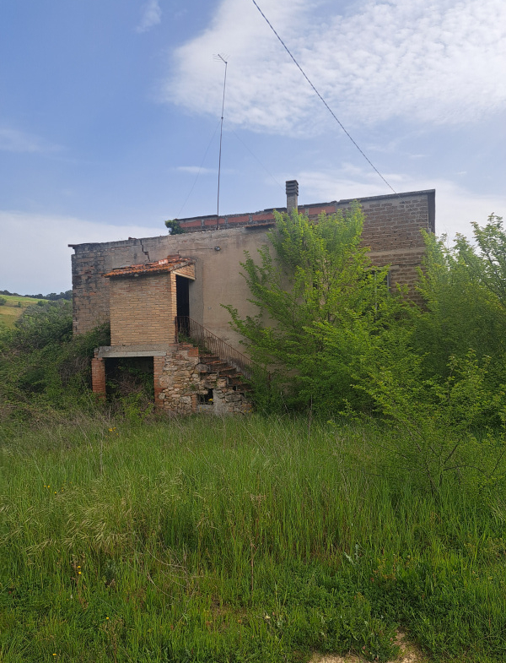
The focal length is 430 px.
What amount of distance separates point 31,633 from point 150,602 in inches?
35.0

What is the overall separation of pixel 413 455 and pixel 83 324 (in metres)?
13.3

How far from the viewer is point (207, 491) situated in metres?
4.90

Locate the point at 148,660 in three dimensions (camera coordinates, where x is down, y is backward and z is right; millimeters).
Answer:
(2241, -2934, -717)

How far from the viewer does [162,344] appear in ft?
41.5

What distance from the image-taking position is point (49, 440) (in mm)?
8031

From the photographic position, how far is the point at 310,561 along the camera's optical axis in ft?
13.2

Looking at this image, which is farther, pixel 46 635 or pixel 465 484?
pixel 465 484

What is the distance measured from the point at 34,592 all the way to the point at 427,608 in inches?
130

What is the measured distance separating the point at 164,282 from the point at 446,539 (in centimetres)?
1013

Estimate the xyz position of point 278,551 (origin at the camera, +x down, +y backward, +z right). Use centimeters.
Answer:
(211, -414, 25)

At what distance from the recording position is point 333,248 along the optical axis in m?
11.9

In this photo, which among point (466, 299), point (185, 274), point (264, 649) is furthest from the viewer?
point (185, 274)

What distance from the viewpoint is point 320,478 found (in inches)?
201

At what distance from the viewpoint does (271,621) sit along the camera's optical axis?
10.8 feet

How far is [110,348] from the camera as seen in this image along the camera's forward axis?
13242 millimetres

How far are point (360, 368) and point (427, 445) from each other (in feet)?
13.1

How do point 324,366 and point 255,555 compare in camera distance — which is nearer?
point 255,555

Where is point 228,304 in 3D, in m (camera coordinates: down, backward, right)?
(-0.87, -13.79, -0.77)

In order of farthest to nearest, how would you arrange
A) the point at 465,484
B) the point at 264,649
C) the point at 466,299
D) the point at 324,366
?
the point at 324,366 → the point at 466,299 → the point at 465,484 → the point at 264,649

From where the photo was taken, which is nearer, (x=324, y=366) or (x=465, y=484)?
(x=465, y=484)

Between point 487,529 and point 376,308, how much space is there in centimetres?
736

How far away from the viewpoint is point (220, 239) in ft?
45.8
